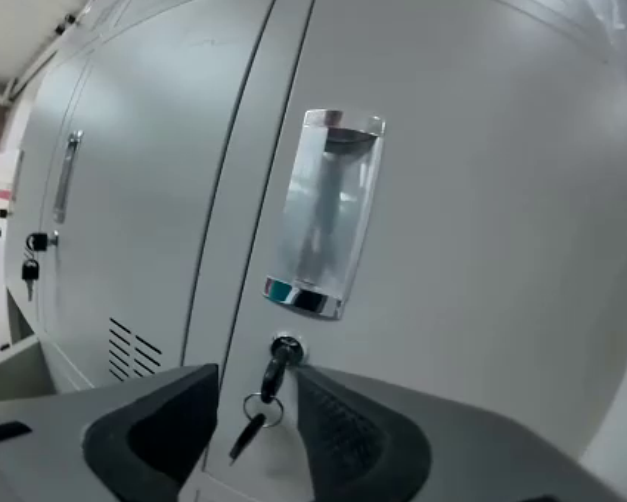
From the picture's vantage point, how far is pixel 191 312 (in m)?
0.124

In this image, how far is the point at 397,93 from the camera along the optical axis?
0.363 feet

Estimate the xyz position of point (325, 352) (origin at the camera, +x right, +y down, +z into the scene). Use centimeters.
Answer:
(0.8, 5.4, 11.4)

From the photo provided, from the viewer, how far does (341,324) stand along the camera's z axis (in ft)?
0.372

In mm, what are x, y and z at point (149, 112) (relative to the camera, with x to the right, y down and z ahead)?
(-126, -117, 132)

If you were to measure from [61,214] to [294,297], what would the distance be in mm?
283

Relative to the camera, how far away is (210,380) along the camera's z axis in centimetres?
8.4

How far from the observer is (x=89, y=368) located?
0.140 m

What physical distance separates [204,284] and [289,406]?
9.2 cm

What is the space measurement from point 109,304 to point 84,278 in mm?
51

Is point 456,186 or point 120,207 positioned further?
point 120,207

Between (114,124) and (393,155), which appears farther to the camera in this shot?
(114,124)

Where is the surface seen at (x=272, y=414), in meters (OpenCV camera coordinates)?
(-0.021, 0.101, 0.116)

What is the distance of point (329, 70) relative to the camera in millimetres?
115

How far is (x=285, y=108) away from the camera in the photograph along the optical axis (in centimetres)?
11.9

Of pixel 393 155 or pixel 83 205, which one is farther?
pixel 83 205

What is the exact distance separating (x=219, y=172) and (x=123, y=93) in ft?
0.531

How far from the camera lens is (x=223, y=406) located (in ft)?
0.394

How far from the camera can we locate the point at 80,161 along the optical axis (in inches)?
5.71

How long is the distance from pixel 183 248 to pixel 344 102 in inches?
5.14

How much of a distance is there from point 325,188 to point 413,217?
4.6 centimetres
